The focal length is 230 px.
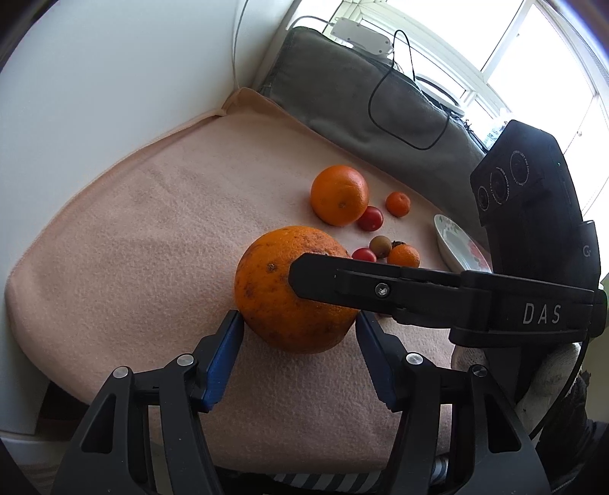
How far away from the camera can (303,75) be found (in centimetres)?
33.5

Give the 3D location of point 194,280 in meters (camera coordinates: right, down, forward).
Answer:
(-0.068, 0.018, 0.139)

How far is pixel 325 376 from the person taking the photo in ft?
0.447

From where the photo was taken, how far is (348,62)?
30.4 cm

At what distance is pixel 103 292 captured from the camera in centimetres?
10.3

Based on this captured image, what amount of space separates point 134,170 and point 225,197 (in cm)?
9.7

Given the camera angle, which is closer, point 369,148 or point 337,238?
point 337,238

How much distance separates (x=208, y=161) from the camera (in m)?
0.226

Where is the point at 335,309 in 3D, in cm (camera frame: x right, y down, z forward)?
(1.5, 2.5, 10.0)

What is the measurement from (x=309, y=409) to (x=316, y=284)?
3.44 inches

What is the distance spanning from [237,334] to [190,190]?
14.3 centimetres

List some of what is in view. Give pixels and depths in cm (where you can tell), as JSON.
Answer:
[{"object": "black cable", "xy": [369, 104]}, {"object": "white charger", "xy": [357, 34]}, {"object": "soft peach blanket", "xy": [152, 228], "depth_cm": 14.6}, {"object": "flowered plate", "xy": [456, 248], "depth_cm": 38.8}, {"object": "window", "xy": [506, 50]}, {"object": "plain white wall", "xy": [113, 76]}]

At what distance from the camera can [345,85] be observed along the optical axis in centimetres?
33.4

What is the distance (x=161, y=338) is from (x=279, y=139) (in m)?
0.328

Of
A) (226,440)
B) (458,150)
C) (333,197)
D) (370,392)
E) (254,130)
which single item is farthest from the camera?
(458,150)

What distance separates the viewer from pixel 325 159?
1.185 ft

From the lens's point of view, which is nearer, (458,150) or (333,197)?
(333,197)

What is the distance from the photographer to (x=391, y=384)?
66mm
